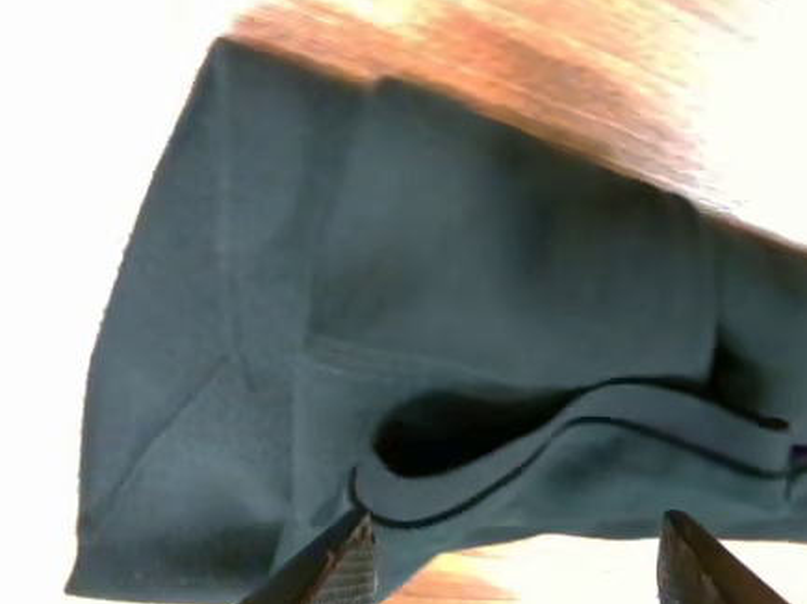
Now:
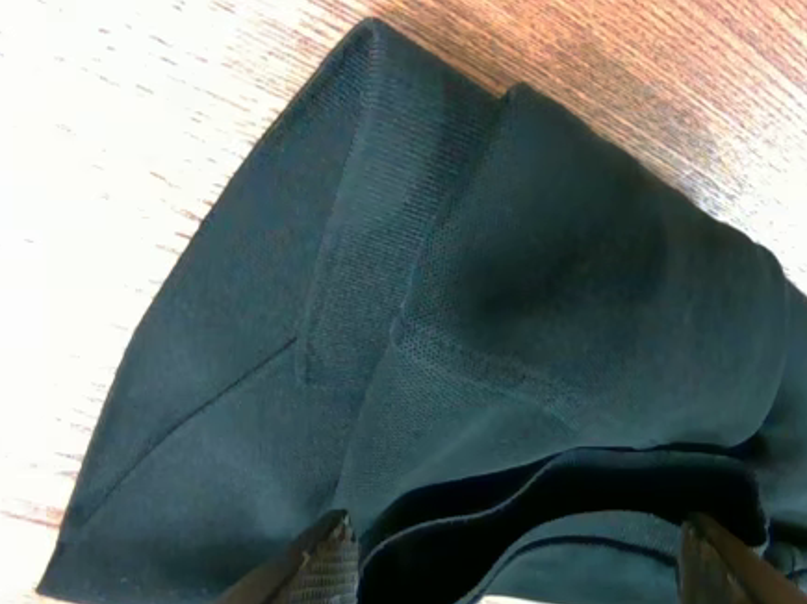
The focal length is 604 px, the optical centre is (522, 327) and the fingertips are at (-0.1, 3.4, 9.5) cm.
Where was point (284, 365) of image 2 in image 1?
[227, 377]
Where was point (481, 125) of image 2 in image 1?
[344, 128]
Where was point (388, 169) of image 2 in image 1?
[262, 189]
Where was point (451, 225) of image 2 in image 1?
[330, 235]
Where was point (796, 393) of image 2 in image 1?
[743, 326]
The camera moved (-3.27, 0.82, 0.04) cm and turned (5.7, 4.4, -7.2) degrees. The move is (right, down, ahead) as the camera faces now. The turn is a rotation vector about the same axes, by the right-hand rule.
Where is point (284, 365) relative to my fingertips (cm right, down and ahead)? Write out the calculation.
Match in image 1: (227, 377)
Lens distortion: small
Corrected for the turn = (227, 377) rotated by (-5.7, -4.4, 7.2) degrees = (156, 399)
Parallax in x = 156 − 284 = -128 px
Pixels from centre = 156 − 522 = -366 px
Depth = (focal length × move right − pixels from centre × move ahead) ÷ parallax = (604 × (-3.27) − (-366) × 0.04) ÷ (-128) = (-1975.08 − (-14.64)) ÷ (-128) = -1960.44 ÷ (-128) = 15.3 cm
Right of the camera = (x − centre x) × depth ÷ focal length = (284 − 522) × 15.3 ÷ 604 = -6.0 cm
Down from the camera = (y − centre y) × depth ÷ focal length = (365 − 327) × 15.3 ÷ 604 = 1.0 cm
Offset = (right, down, depth) − fingertips = (-6.0, 1.0, 15.3) − (-0.1, 3.4, 9.5) = (-5.9, -2.4, 5.8) cm
Between the fingers? no
